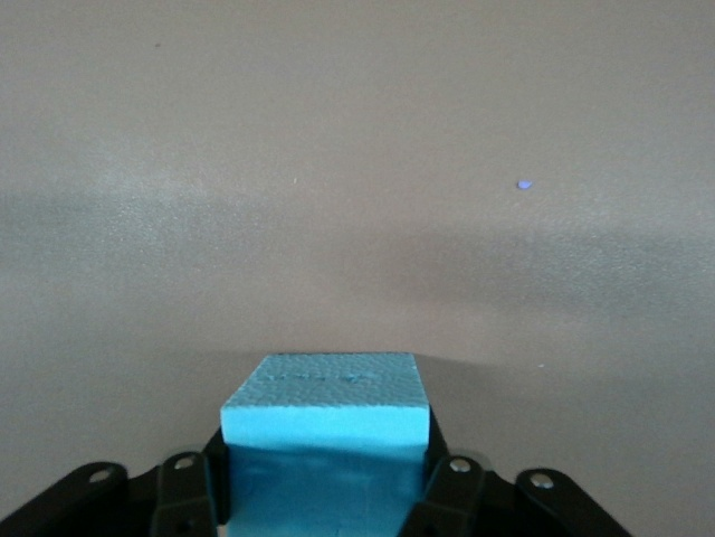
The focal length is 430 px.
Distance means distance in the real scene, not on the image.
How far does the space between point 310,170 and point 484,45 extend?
0.083 metres

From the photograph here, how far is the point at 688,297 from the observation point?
17.2cm

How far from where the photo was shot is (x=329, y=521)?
0.126 m

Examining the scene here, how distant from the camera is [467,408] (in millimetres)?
178

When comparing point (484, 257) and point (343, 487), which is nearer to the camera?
point (343, 487)

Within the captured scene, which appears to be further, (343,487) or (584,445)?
(584,445)

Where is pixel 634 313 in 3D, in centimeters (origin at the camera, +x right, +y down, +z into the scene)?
(11.0, 1.6, 17.3)

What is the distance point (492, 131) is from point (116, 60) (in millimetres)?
152

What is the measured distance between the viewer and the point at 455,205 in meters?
0.172

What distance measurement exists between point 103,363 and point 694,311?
244 millimetres

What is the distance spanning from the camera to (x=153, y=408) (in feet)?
0.596

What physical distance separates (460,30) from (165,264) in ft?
0.490

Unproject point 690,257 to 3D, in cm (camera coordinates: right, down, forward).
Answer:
(13.1, -0.6, 17.1)

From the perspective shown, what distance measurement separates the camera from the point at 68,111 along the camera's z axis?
0.568 feet

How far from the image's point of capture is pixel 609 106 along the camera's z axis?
0.549 feet

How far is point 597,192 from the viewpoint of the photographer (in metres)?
0.170
